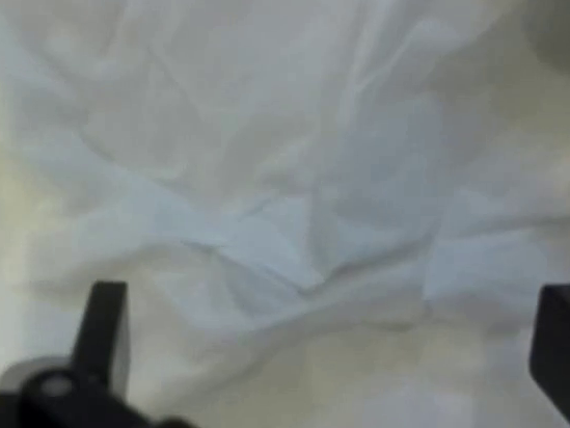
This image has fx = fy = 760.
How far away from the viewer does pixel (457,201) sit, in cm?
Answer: Pixel (457,201) sits about 18.9 centimetres away.
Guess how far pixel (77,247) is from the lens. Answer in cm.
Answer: Looks like 18.7 centimetres.
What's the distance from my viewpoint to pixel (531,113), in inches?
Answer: Estimated at 7.2 inches.
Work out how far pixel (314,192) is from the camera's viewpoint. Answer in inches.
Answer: About 7.3 inches.
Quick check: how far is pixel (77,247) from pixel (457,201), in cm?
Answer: I get 9.4 centimetres.
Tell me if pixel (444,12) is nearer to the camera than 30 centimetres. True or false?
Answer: True.
